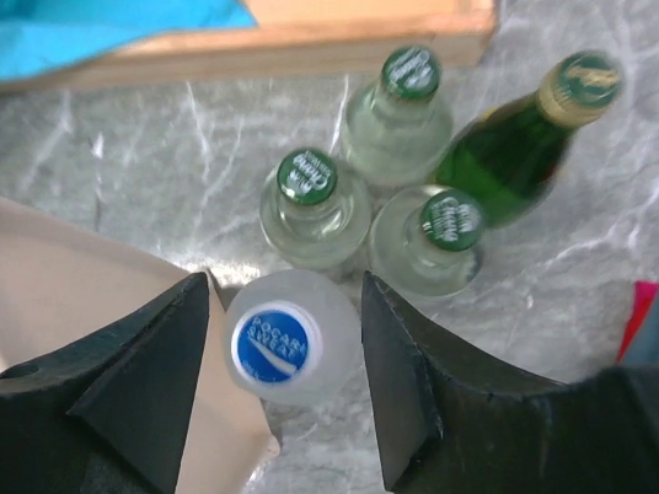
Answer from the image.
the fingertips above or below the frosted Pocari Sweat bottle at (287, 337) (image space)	above
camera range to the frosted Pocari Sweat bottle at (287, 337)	16 centimeters
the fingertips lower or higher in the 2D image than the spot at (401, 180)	lower
